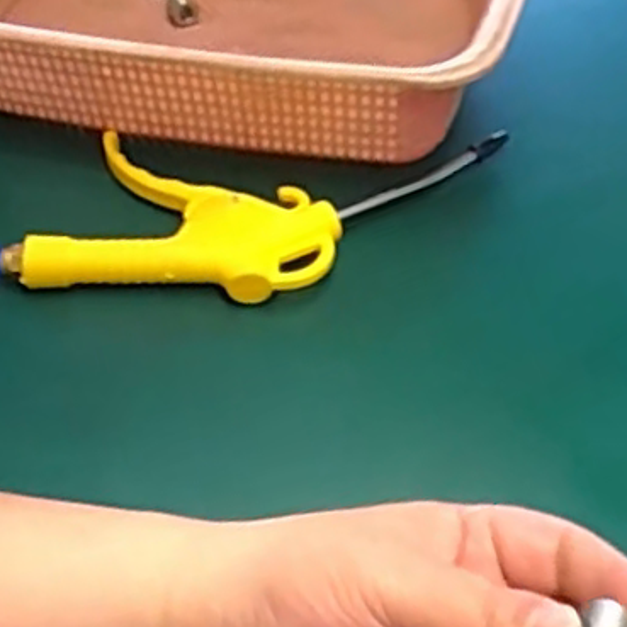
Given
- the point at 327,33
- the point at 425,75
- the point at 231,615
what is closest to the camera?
the point at 231,615

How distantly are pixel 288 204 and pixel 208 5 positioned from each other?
190 mm

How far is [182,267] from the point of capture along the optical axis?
461 mm

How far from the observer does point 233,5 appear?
2.013 feet

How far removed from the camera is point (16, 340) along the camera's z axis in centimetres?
46.0

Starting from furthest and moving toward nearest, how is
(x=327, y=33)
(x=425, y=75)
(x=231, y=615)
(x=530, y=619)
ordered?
(x=327, y=33)
(x=425, y=75)
(x=231, y=615)
(x=530, y=619)

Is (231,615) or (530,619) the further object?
(231,615)

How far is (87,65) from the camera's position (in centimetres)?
47.7

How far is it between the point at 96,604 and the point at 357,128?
0.845 feet

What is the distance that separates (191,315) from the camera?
459 millimetres

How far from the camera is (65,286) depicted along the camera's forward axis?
1.519 ft

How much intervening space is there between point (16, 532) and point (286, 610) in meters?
0.089

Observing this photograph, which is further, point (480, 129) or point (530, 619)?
point (480, 129)

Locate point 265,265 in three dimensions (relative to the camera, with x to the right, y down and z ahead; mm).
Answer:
(-21, -21, 452)

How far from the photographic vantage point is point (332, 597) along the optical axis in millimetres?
279

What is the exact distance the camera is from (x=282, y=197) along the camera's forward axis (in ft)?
1.585

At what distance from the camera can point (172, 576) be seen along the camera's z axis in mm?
301

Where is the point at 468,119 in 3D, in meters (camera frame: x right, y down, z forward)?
(0.075, -0.094, 0.503)

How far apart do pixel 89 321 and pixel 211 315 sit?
5.4cm

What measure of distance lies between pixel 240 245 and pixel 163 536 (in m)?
0.176

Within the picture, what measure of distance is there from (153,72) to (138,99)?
29 millimetres

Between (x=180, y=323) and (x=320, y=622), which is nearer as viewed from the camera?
(x=320, y=622)

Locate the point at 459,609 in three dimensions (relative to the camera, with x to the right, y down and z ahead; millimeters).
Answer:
(37, 75, 267)
